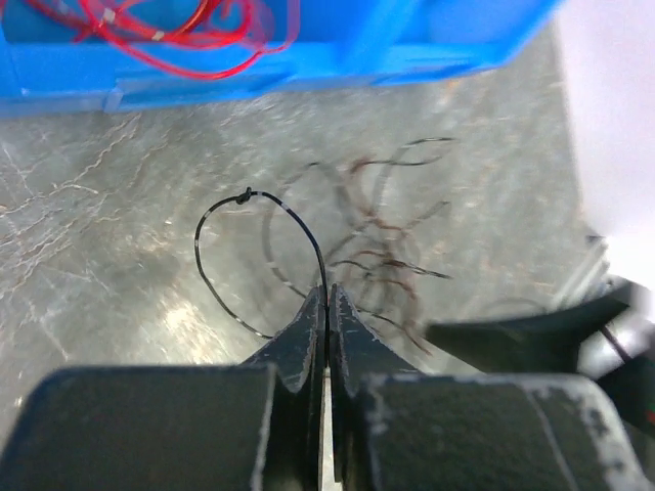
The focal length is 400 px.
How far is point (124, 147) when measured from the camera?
0.185m

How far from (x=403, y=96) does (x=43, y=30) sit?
223 mm

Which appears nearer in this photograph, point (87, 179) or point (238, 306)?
point (87, 179)

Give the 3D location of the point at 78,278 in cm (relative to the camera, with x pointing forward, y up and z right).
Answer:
(17.5, -1.4, -11.3)

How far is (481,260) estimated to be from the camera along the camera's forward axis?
0.377 m

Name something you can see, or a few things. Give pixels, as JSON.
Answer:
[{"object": "black cable", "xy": [307, 230]}]

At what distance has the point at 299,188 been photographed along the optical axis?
0.247 meters

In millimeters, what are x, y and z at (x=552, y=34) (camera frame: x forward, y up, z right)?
(459, 246, 252)

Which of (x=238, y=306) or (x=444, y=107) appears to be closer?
(x=238, y=306)

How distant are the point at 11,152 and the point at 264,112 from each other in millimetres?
121

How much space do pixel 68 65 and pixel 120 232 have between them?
81 millimetres

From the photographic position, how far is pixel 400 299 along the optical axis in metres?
0.308

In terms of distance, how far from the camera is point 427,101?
0.320 metres

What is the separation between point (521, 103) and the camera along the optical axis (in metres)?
0.418

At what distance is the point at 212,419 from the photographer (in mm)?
31

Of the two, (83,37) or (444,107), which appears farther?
(444,107)

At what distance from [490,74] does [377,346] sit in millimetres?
370

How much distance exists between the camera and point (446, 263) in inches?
13.51
